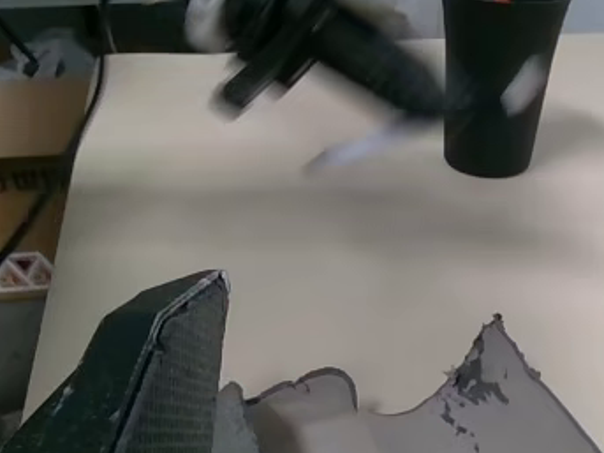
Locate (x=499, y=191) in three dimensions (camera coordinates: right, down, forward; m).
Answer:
(0.127, -0.023, 0.442)

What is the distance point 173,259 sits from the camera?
37.7 centimetres

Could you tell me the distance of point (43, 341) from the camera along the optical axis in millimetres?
319

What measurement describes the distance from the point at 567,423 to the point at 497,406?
0.032m

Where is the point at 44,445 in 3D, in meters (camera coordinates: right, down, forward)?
(-0.023, 0.020, 0.064)

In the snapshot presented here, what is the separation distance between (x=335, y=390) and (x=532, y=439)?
0.078 metres

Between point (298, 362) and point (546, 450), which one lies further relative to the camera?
point (298, 362)

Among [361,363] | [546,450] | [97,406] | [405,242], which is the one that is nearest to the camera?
[97,406]

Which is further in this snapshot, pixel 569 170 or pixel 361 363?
pixel 569 170

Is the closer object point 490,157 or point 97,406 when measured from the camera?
point 97,406

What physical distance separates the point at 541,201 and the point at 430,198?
7.0cm

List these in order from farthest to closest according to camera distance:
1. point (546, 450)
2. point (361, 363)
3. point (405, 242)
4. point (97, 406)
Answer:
point (405, 242) → point (361, 363) → point (546, 450) → point (97, 406)

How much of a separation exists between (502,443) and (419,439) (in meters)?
0.032

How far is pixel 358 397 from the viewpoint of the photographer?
0.281 metres

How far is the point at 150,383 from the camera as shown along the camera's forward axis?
0.231 ft

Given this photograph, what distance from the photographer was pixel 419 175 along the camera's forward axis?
0.462 meters

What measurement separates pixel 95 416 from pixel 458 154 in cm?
42.0

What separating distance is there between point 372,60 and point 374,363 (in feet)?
0.424

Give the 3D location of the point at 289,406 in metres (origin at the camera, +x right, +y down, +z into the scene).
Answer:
(-0.004, 0.067, 0.260)

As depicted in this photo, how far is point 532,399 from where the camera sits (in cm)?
23.3

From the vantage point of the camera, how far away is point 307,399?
266 mm

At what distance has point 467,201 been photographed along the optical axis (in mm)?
430

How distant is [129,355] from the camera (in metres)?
0.073
